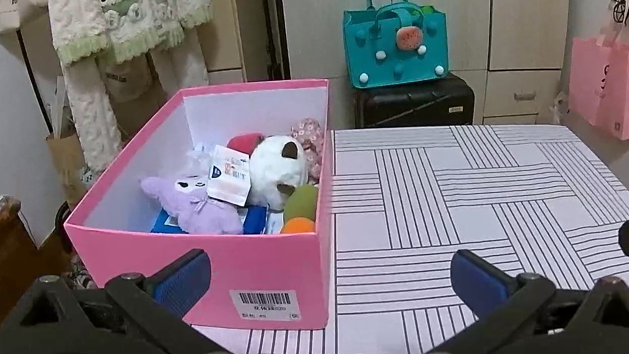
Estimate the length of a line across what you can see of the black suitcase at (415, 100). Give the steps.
True span ≈ 35.8 cm
Edges: (354, 103), (474, 98)
Apparent span = √((474 − 354)² + (103 − 98)²) = 120 px
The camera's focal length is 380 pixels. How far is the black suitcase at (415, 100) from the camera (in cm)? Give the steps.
Depth = focal length × true span / apparent span = 380 × 35.8 / 120 = 113.4 cm
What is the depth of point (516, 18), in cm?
113.0
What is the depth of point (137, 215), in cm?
35.3
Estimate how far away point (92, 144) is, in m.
0.83
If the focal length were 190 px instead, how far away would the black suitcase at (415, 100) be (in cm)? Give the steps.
Depth = focal length × true span / apparent span = 190 × 35.8 / 120 = 56.7 cm
